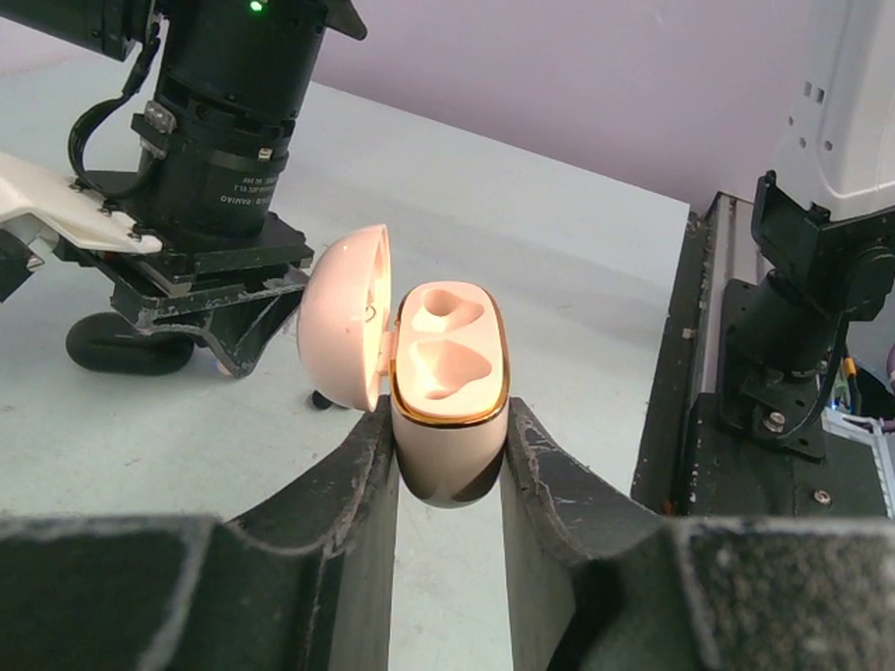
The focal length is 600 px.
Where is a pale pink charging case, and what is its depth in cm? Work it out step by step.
Position in the image: (442, 352)
Opposite edges: (323, 254), (501, 448)
Size in the image = √((501 − 323)² + (448 − 254)²) = 263 px
True size ≈ 4.9 cm
Depth = focal length × true size ÷ size in the image = 600 × 4.9 ÷ 263 = 11.2 cm
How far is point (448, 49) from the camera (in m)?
0.722
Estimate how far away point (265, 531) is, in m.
0.070
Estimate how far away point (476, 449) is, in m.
0.109
